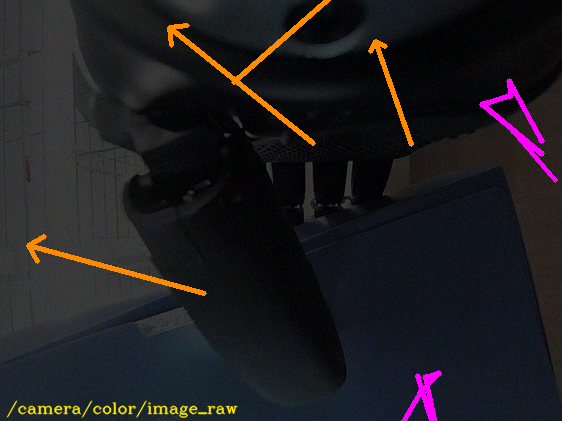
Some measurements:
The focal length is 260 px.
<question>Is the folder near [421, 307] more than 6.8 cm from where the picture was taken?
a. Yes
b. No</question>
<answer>a. Yes</answer>
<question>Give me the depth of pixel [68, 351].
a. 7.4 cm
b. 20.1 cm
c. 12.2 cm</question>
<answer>c. 12.2 cm</answer>
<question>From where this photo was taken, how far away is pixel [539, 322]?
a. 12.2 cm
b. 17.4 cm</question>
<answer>a. 12.2 cm</answer>
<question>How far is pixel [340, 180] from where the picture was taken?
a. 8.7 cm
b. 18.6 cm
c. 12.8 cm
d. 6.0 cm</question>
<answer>c. 12.8 cm</answer>
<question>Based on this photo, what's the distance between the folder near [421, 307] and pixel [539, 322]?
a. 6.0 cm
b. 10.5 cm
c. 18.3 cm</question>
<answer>a. 6.0 cm</answer>
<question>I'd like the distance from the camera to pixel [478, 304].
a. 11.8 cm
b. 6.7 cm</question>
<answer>a. 11.8 cm</answer>
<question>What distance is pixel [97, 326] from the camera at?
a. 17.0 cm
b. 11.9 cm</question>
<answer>b. 11.9 cm</answer>
